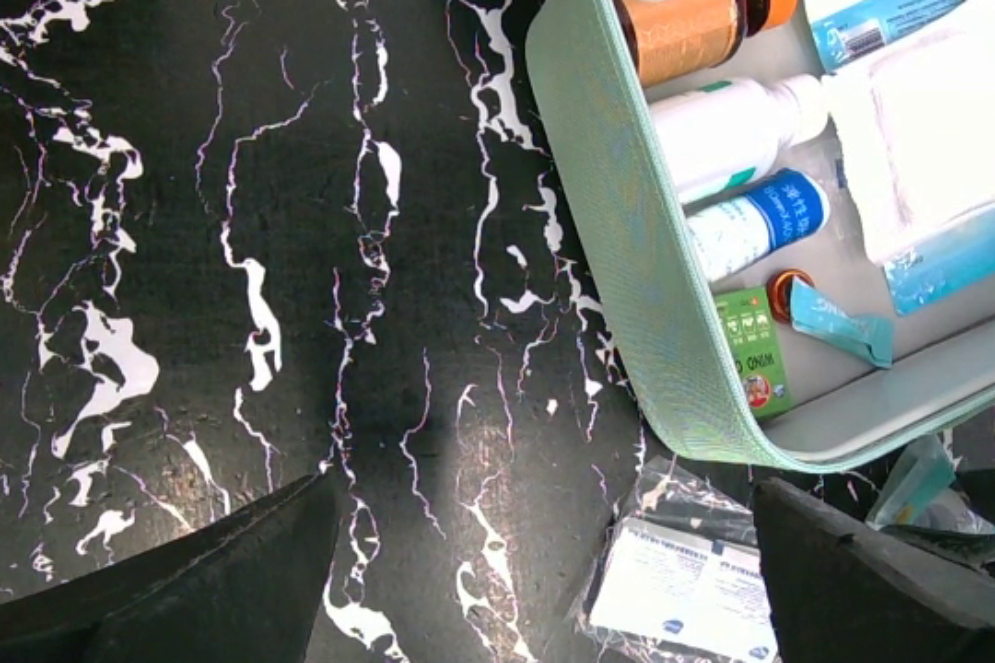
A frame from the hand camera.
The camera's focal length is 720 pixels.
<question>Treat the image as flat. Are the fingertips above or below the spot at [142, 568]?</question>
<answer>The fingertips appear above the spot at [142, 568] in the image.</answer>
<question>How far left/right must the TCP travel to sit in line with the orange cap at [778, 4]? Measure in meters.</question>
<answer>Maybe 0.099 meters to the right.</answer>
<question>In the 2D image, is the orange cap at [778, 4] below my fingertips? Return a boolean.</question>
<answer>False.</answer>
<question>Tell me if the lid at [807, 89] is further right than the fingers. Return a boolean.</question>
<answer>true</answer>
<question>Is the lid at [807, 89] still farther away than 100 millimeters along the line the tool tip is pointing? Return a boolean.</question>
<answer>true</answer>
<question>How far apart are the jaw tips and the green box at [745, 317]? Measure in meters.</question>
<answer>0.202 meters away.</answer>
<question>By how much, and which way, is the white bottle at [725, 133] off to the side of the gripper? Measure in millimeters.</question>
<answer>My estimate is 72 millimeters to the right.</answer>
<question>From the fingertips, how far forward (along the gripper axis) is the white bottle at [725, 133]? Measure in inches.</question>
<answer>Around 7.5 inches forward.</answer>
